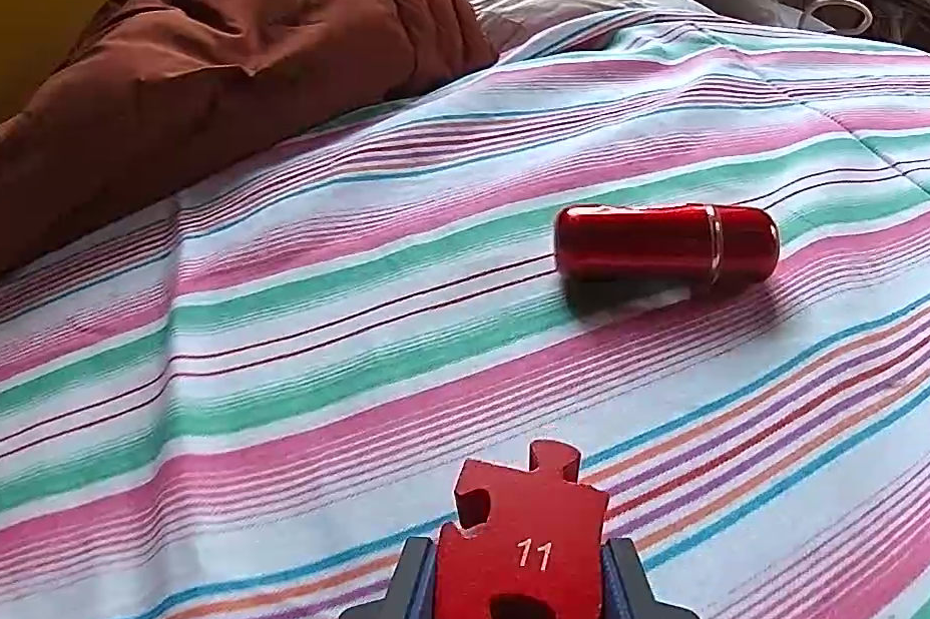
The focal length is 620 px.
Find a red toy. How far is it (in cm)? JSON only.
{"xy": [522, 560], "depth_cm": 11.4}
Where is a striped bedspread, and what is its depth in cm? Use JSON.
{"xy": [182, 443], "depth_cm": 15.2}
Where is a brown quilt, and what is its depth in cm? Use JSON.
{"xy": [294, 0], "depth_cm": 26.8}
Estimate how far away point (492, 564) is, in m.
0.113
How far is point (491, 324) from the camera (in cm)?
18.3
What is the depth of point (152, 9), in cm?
26.9
